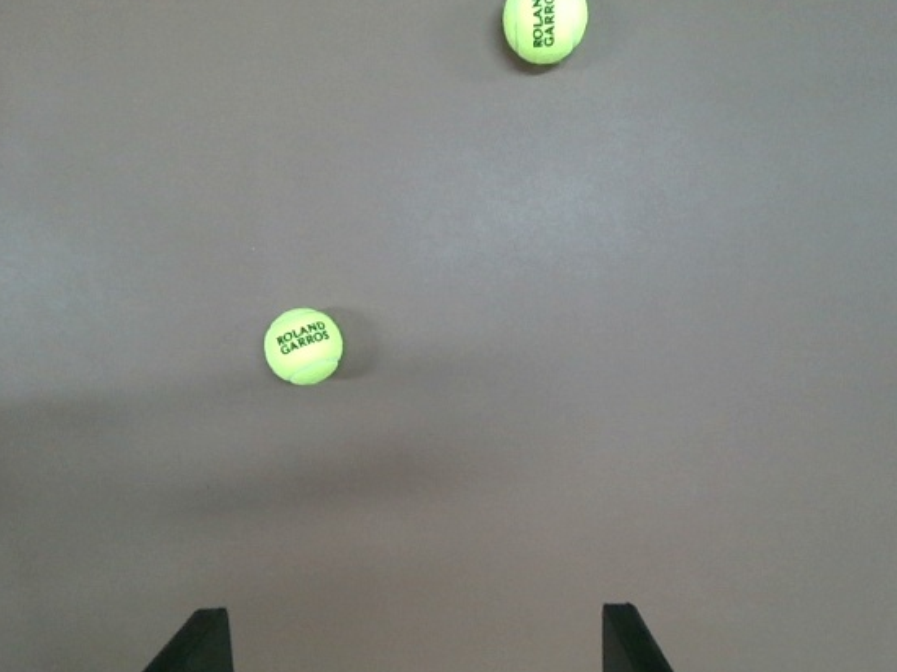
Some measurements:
The width across the ball at (304, 341) works out to 6 cm.
The depth of the ball at (304, 341) is 54 cm.
